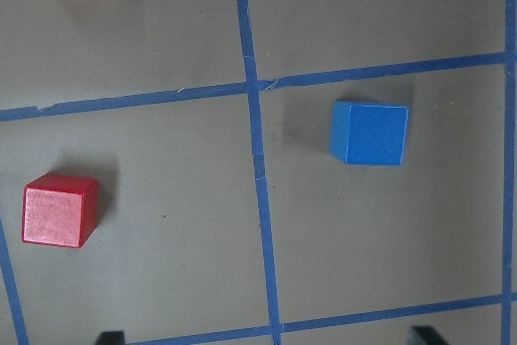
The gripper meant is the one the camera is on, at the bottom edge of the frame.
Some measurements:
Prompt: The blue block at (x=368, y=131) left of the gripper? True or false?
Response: false

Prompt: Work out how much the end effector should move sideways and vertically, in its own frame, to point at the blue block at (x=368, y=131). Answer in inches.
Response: right: 3.9 inches, up: 2.6 inches

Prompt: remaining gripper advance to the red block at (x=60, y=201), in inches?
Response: about 8.4 inches

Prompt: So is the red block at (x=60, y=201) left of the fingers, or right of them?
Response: left

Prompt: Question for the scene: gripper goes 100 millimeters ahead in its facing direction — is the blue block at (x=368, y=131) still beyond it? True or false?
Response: true

